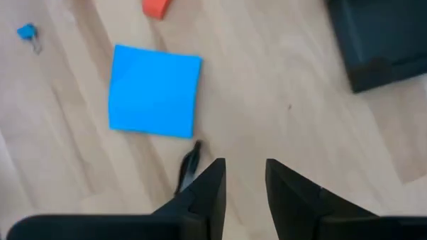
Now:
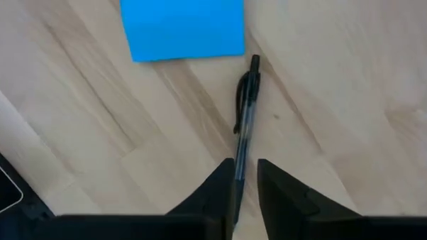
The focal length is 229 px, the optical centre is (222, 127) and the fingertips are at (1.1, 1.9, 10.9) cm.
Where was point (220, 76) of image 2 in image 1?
[172, 149]
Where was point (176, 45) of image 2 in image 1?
[143, 123]
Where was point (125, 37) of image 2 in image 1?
[107, 111]
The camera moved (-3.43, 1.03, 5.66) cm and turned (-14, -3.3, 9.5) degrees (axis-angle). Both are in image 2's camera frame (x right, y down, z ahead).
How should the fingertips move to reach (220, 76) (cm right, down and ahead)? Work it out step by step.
In image 1: (172, 149)
Lens distortion: small
Corrected for the turn = (172, 149) rotated by (14, 3.3, -9.5) degrees = (185, 100)
Parallax in x = 185 - 220 = -35 px
Pixels from centre = 185 - 222 = -37 px
Depth = (focal length * move right - pixels from centre * move ahead) / parallax = (229 * (-3.43) - (-37) * 5.66) / (-35) = (-785.47 - (-209.42)) / (-35) = -576.05 / (-35) = 16.5 cm
Right of the camera = (x - centre x) * depth / focal length = (220 - 222) * 16.5 / 229 = -0.1 cm
Down from the camera = (y - centre y) * depth / focal length = (76 - 127) * 16.5 / 229 = -3.7 cm
Offset = (right, down, depth) - fingertips = (-0.1, -3.7, 16.5) - (1.1, 1.9, 10.9) = (-1.2, -5.6, 5.6) cm
Would closing now pinch that exact spot? no
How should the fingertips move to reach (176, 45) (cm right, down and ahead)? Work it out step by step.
In image 1: (143, 123)
Lens distortion: small
Corrected for the turn = (143, 123) rotated by (14, 3.3, -9.5) degrees = (151, 79)
Parallax in y = 79 - 45 = 34 px
Pixels from centre = 79 - 127 = -48 px
Depth = (focal length * move down - pixels from centre * move ahead) / parallax = (229 * 1.03 - (-48) * 5.66) / 34 = (235.87 - (-271.68)) / 34 = 507.55 / 34 = 14.9 cm
Right of the camera = (x - centre x) * depth / focal length = (176 - 222) * 14.9 / 229 = -3.0 cm
Down from the camera = (y - centre y) * depth / focal length = (45 - 127) * 14.9 / 229 = -5.3 cm
Offset = (right, down, depth) - fingertips = (-3.0, -5.3, 14.9) - (1.1, 1.9, 10.9) = (-4.1, -7.2, 4.0) cm
Would closing now pinch that exact spot? no
